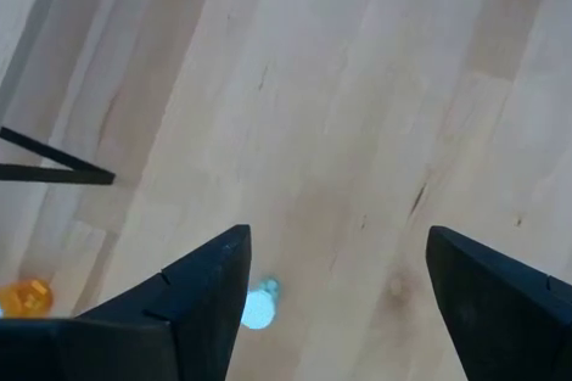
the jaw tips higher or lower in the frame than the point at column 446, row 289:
higher
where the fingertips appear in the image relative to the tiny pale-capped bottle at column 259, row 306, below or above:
above
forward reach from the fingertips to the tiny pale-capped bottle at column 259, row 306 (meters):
0.14
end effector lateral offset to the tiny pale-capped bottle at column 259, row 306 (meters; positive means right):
-0.04
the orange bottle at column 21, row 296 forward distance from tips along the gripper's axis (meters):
0.18
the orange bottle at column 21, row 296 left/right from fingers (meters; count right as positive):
-0.25
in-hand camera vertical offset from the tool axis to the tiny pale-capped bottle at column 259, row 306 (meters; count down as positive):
+0.13
